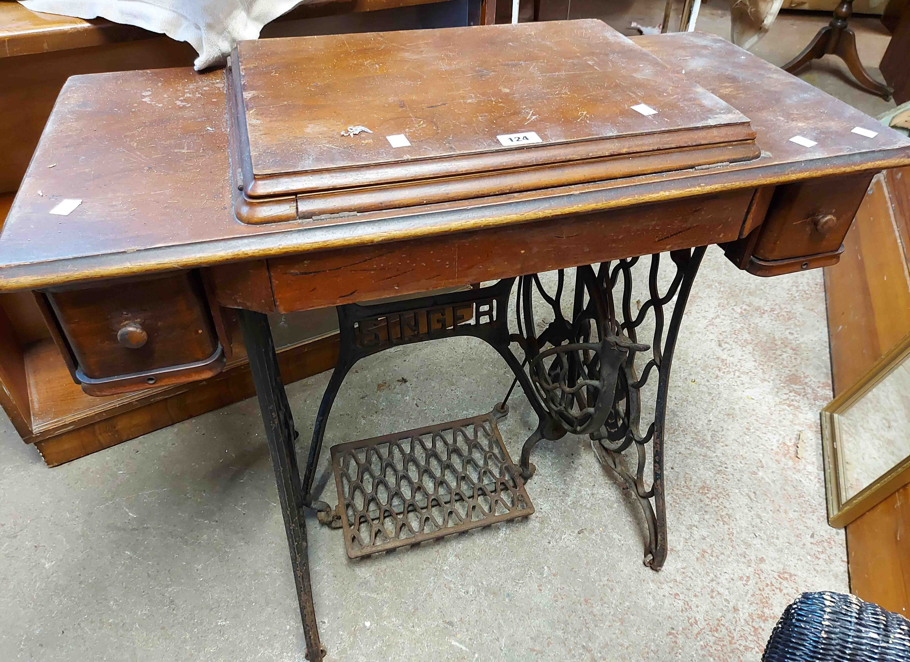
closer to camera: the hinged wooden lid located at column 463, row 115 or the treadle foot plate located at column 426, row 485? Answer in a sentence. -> Between the treadle foot plate located at column 426, row 485 and the hinged wooden lid located at column 463, row 115, the nearer to the camera turns out to be the hinged wooden lid.
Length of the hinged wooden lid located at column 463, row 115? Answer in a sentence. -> Measured end to end, the hinged wooden lid located at column 463, row 115 is approximately 20.3 in.
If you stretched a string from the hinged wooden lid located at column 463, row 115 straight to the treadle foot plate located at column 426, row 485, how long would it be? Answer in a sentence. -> The distance separating the hinged wooden lid located at column 463, row 115 and the treadle foot plate located at column 426, row 485 is roughly 25.9 in.
